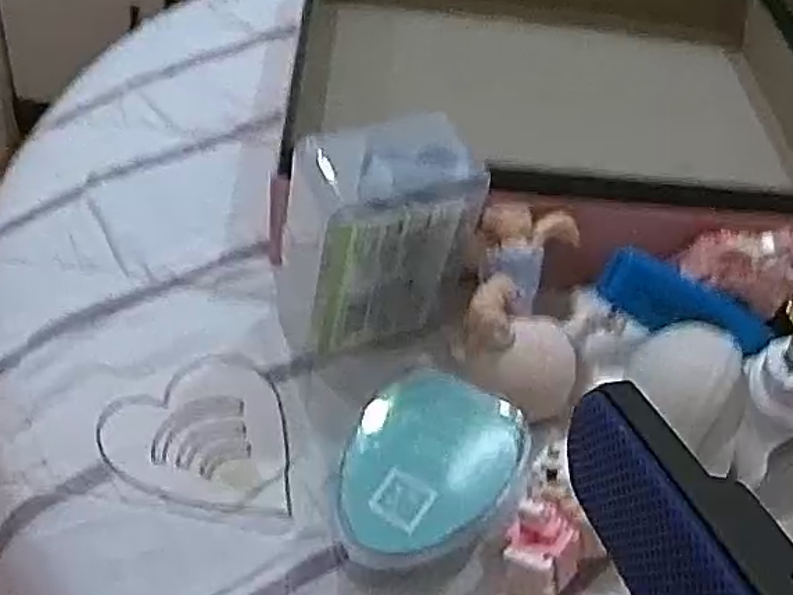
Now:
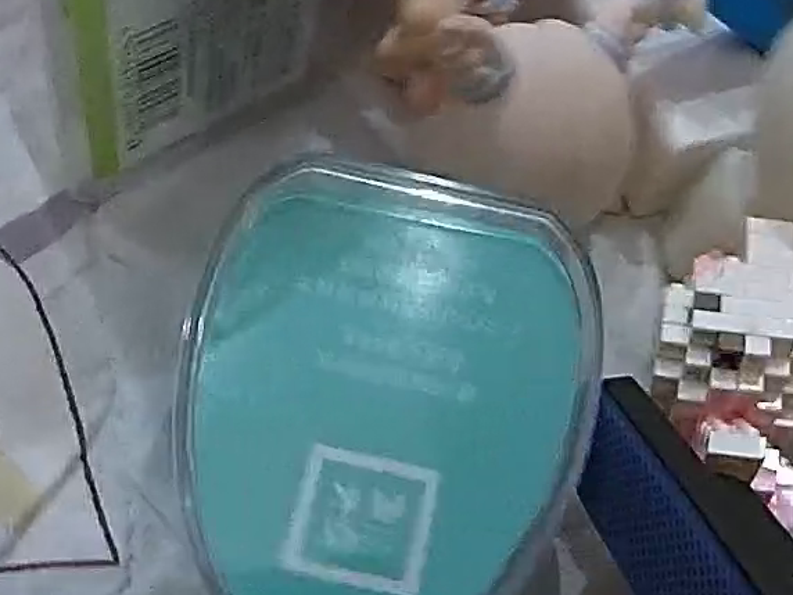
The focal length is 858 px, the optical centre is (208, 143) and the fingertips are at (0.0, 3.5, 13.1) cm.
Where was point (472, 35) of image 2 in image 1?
[498, 323]
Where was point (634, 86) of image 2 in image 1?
[581, 356]
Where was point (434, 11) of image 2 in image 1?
[485, 308]
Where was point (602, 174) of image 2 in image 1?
[548, 396]
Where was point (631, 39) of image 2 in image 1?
[585, 332]
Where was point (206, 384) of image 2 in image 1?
[354, 450]
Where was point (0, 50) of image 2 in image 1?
[278, 283]
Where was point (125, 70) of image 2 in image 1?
[342, 310]
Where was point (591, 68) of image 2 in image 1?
[552, 345]
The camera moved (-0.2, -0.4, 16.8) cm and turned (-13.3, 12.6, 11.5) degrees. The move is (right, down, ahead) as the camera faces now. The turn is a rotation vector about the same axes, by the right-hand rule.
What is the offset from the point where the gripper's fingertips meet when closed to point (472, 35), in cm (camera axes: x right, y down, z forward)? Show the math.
Match in image 1: (498, 323)
Lens distortion: too large to triangulate
Depth by eye ≈ 12.3 cm
Right of the camera = (x - centre x) · depth / focal length = (472 - 208) · 12.3 / 858 = 3.8 cm
Down from the camera = (y - centre y) · depth / focal length = (35 - 143) · 12.3 / 858 = -1.5 cm
From the fingertips = (right, down, depth) - fingertips = (3.8, -1.5, 12.3) - (0.0, 3.5, 13.1) = (3.8, -5.0, -0.8) cm
Between the fingers? no
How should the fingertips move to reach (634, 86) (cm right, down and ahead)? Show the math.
Match in image 1: (581, 356)
Lens distortion: too large to triangulate
Depth by eye ≈ 14.4 cm
Right of the camera ≈ 7.8 cm
Down from the camera ≈ -1.0 cm
From the fingertips = (right, down, depth) - fingertips = (7.8, -1.0, 14.4) - (0.0, 3.5, 13.1) = (7.8, -4.5, 1.3) cm
Between the fingers? no
